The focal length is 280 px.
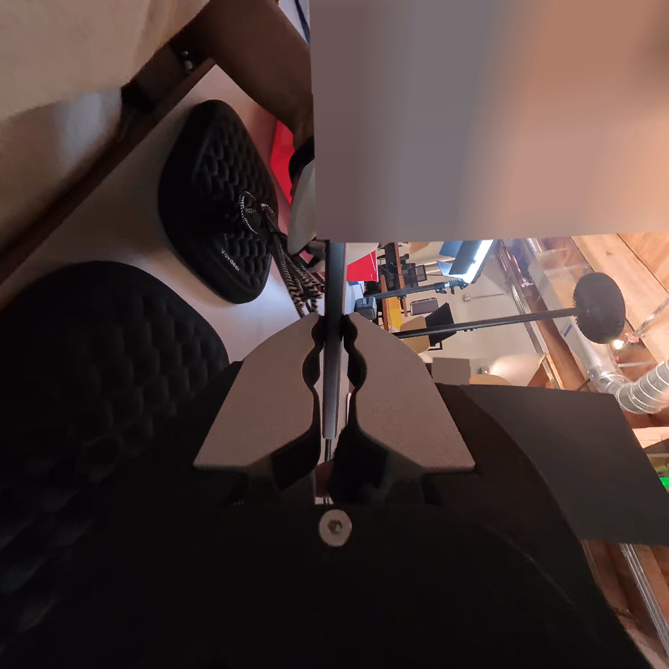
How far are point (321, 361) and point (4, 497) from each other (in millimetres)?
299

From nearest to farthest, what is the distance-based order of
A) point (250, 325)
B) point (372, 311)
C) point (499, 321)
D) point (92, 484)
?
point (92, 484) < point (250, 325) < point (372, 311) < point (499, 321)

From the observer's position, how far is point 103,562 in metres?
0.049

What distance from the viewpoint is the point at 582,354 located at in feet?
10.171

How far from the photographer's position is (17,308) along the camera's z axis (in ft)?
0.363

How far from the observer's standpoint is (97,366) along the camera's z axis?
0.126 meters

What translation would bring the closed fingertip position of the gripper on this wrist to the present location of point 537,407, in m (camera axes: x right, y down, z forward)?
(0.448, 0.170, 0.474)

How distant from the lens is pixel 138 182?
0.179 m

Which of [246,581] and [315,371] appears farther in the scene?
[315,371]

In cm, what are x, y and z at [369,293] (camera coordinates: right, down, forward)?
(34.6, -40.8, 280.0)

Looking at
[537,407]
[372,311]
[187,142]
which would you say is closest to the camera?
[187,142]

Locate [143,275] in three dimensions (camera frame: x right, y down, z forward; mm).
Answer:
(-107, -33, 157)

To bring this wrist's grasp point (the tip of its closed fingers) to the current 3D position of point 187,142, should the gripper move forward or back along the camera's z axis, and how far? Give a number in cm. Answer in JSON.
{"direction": "forward", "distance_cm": 6.8}

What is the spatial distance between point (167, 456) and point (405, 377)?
68 millimetres

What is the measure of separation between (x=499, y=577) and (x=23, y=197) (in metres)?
0.209

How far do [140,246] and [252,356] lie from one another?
13.5cm

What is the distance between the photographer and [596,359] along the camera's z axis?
2934mm

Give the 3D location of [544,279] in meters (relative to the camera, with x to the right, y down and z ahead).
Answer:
(2.714, -0.708, 3.622)

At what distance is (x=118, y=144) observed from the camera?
0.178 meters

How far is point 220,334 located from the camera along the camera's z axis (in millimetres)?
238

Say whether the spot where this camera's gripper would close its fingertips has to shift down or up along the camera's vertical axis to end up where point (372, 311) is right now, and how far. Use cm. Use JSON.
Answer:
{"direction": "up", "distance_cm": 6.1}

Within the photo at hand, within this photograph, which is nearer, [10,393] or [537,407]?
[10,393]

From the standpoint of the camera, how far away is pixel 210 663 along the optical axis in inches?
1.44

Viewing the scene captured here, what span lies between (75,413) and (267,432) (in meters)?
0.100

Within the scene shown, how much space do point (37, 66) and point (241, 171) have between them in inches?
7.73

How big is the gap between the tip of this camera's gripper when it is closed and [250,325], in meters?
0.163

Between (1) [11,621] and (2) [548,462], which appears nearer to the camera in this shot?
(1) [11,621]
